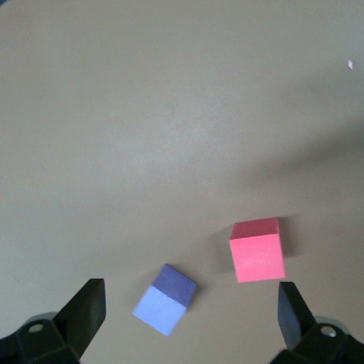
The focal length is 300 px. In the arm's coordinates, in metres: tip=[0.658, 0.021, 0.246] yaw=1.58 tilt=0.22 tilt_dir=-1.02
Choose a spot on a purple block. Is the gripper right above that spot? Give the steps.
Purple block: at (164, 299)
Spot straight below the gripper: (237, 194)
Error right in the picture ≈ -0.094 m
Error up in the picture ≈ -0.139 m
Picture right, in the arm's axes = (cos(yaw), sin(yaw)) = (cos(1.58), sin(1.58)) = (-0.009, 1.000)
Picture up, in the arm's axes = (-sin(yaw), cos(yaw)) = (-1.000, -0.009)
Move = error right × picture right + error up × picture up = -0.094 × (-0.009, 1.000) + (-0.139) × (-1.000, -0.009) = (0.140, -0.093) m
New position = tip + move = (0.658, 0.021) + (0.140, -0.093) = (0.798, -0.072) m
Distance to move = √(0.140² + (-0.093)²) = 0.168 m
Lined up (within 0.02 m)? 0.168 ≥ 0.02, so no
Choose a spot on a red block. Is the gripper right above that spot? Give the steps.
Red block: at (257, 249)
Spot straight below the gripper: (237, 194)
Error right in the picture ≈ 0.029 m
Error up in the picture ≈ -0.055 m
Picture right, in the arm's axes = (cos(yaw), sin(yaw)) = (cos(1.58), sin(1.58)) = (-0.009, 1.000)
Picture up, in the arm's axes = (-sin(yaw), cos(yaw)) = (-1.000, -0.009)
Move = error right × picture right + error up × picture up = 0.029 × (-0.009, 1.000) + (-0.055) × (-1.000, -0.009) = (0.055, 0.029) m
New position = tip + move = (0.658, 0.021) + (0.055, 0.029) = (0.713, 0.050) m
Distance to move = √(0.055² + 0.029²) = 0.062 m
Lined up (within 0.02 m)? 0.062 ≥ 0.02, so no
